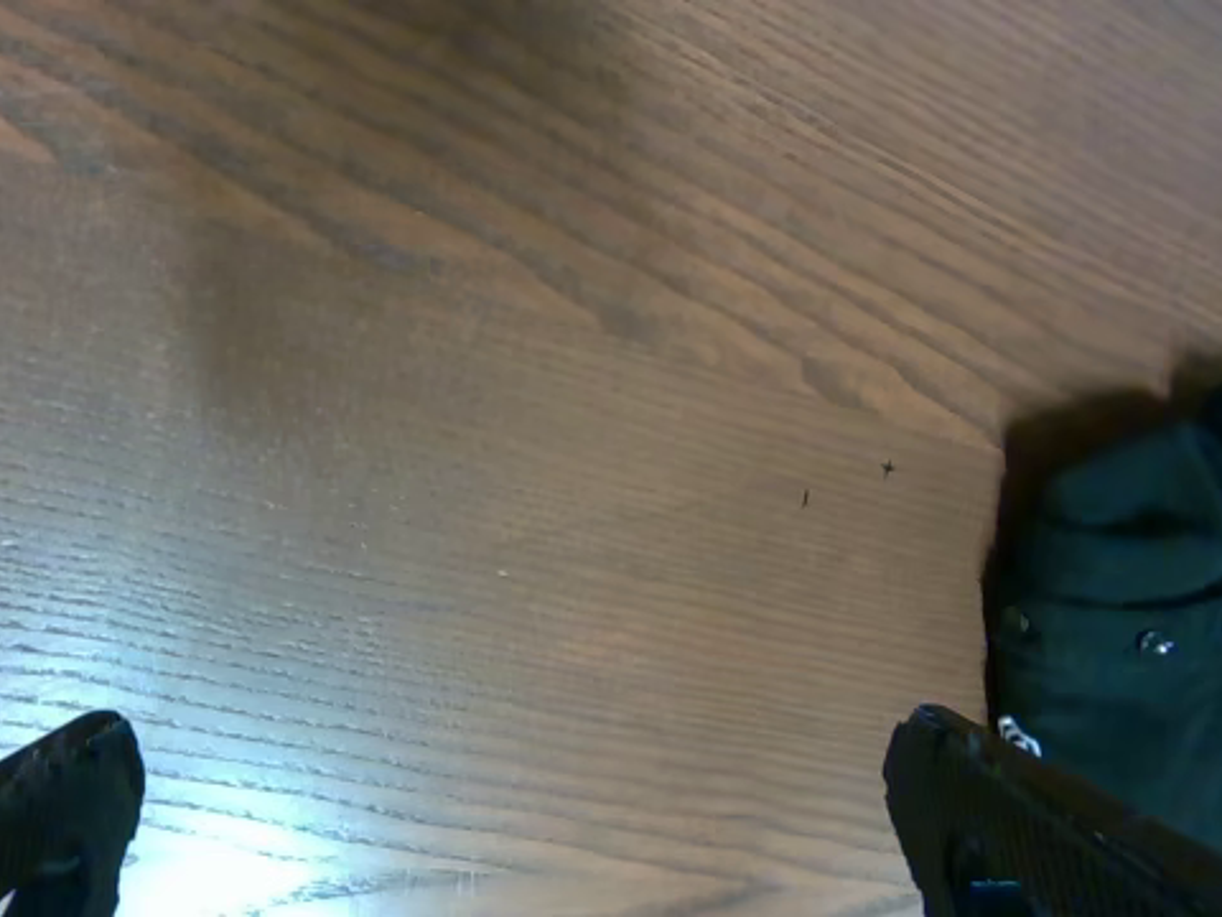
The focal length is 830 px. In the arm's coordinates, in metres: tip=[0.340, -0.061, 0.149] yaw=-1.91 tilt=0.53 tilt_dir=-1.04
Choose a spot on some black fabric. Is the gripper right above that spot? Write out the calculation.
Black fabric: pixel (1154, 625)
Where the gripper would land: (326, 540)
Offset right in the image ≈ 0.285 m
Offset up in the image ≈ -0.036 m
Image right, in the arm's axes = (cos(yaw), sin(yaw)) = (cos(-1.91), sin(-1.91)) = (-0.333, -0.943)
Image up, in the arm's axes = (-sin(yaw), cos(yaw)) = (0.943, -0.333)
Move = offset right × image right + offset up × image up = 0.285 × (-0.333, -0.943) + (-0.036) × (0.943, -0.333) = (-0.129, -0.257) m
New position = tip + move = (0.340, -0.061) + (-0.129, -0.257) = (0.211, -0.318) m
Distance to move = √((-0.129)² + (-0.257)²) = 0.288 m
Lined up (within 0.02 m)? 0.288 ≥ 0.02, so no
